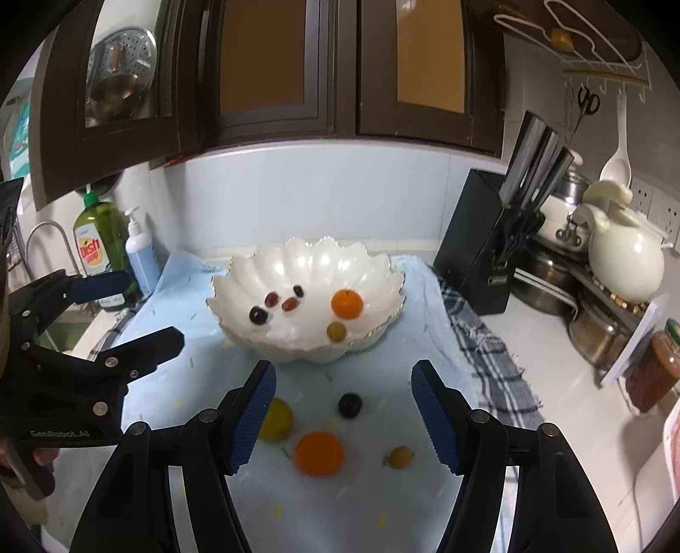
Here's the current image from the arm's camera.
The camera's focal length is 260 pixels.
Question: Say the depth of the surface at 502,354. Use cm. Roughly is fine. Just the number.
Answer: 33

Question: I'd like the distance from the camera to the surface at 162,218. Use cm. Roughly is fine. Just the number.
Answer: 43

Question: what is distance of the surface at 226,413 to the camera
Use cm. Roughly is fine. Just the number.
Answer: 8

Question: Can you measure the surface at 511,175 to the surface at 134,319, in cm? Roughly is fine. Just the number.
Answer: 65

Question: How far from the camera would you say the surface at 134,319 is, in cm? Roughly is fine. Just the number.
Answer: 37

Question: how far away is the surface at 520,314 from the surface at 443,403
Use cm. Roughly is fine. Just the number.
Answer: 45

